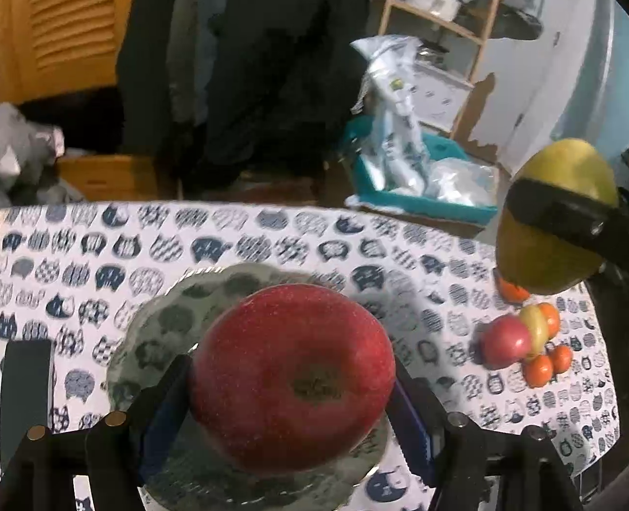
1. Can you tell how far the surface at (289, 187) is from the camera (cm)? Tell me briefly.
In camera coordinates, the surface at (289, 187) has a depth of 80.7 cm.
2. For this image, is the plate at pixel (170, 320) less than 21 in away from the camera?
yes
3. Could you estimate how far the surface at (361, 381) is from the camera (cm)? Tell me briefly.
Seen from the camera, the surface at (361, 381) lies at a depth of 8.0 cm.
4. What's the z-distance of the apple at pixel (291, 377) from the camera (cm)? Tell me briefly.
The z-distance from the camera to the apple at pixel (291, 377) is 7.4 cm.
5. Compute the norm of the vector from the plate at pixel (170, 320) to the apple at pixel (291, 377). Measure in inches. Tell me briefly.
The plate at pixel (170, 320) and the apple at pixel (291, 377) are 10.3 in apart.
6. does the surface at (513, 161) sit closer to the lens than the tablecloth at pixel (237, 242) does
no
